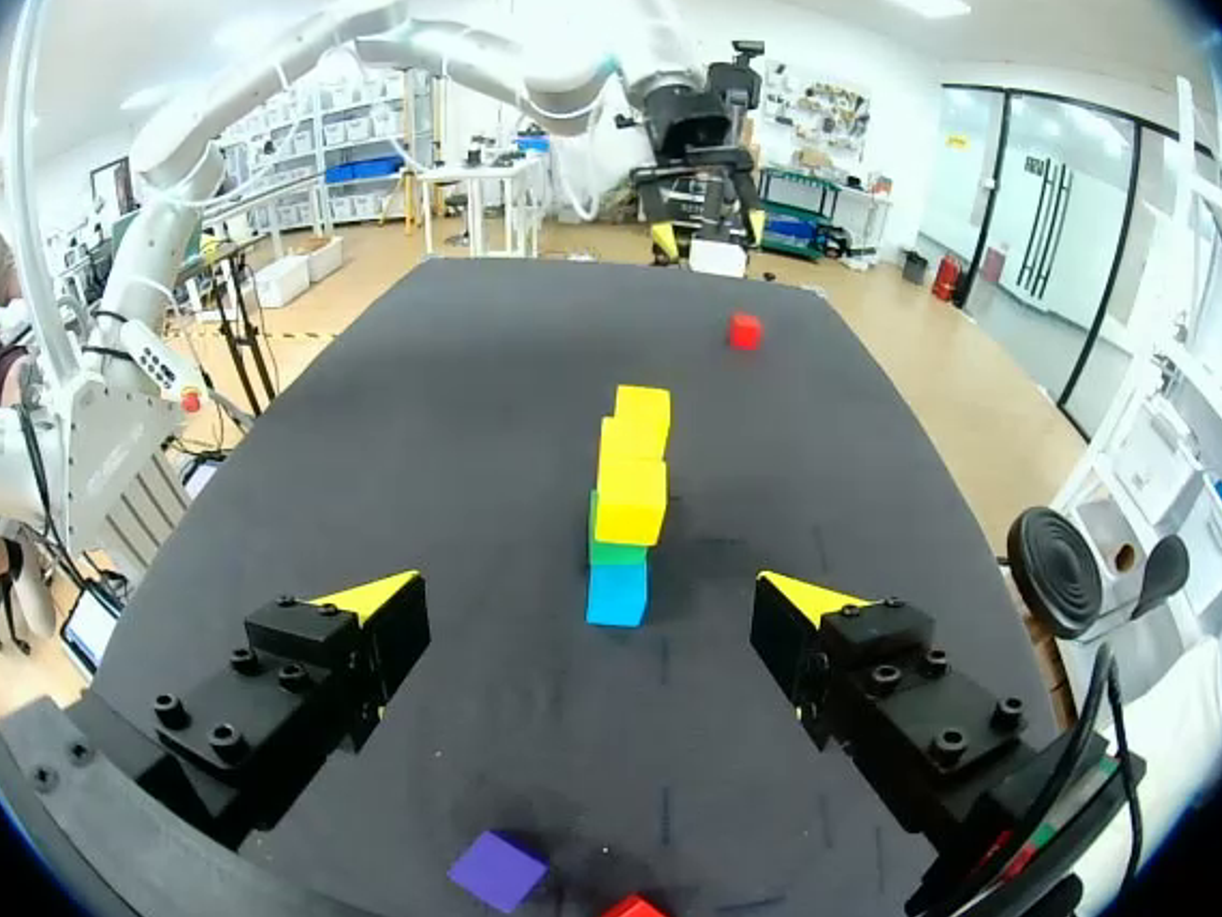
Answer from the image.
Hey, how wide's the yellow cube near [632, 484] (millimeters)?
31 mm wide.
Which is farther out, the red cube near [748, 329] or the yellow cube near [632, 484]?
The red cube is farther.
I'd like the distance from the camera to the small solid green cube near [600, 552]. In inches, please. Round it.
It's 9 in away.
